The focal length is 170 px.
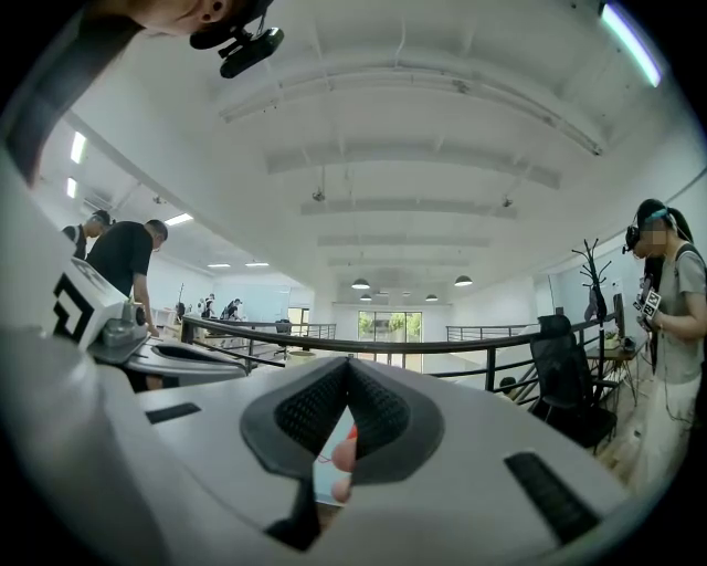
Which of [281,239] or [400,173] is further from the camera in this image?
[281,239]

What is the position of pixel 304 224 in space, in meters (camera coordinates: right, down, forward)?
(-1.232, -1.368, 4.128)

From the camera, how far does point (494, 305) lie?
4.069 meters

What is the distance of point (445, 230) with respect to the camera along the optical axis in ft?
13.433

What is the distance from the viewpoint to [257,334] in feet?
3.950

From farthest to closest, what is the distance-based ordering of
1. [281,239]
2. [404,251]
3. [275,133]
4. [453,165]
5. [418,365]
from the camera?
[418,365]
[404,251]
[281,239]
[453,165]
[275,133]

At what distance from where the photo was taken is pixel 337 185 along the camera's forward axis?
9.798ft

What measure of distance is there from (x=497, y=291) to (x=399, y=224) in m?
3.539

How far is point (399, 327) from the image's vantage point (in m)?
6.446

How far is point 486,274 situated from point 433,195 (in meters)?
3.300

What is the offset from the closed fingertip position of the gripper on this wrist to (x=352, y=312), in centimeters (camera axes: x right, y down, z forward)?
(5.7, 140.4, 675.1)

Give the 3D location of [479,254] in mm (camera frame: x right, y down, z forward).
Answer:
(4319, -765, 4761)

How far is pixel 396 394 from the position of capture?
0.210 feet

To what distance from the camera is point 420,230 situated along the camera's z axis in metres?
4.245

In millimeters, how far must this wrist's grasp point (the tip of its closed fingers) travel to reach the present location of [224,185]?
2718

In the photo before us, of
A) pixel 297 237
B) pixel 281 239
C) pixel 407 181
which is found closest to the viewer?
pixel 407 181

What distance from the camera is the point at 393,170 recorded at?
2598 millimetres

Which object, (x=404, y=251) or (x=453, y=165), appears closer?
(x=453, y=165)

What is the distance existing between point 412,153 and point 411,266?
4023mm

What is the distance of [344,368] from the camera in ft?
0.318

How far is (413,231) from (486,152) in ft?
8.660

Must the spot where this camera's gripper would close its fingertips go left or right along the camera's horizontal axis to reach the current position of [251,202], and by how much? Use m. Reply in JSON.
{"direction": "left", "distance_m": 1.622}

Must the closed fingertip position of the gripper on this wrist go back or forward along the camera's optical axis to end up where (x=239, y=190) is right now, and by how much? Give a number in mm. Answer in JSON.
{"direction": "forward", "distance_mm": 1924}

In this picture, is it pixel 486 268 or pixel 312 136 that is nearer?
pixel 312 136

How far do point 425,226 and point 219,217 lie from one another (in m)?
4.351

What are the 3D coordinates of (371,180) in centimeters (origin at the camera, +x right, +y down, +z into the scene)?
(37.8, -182.8, 286.8)

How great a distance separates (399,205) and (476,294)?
13.637 feet
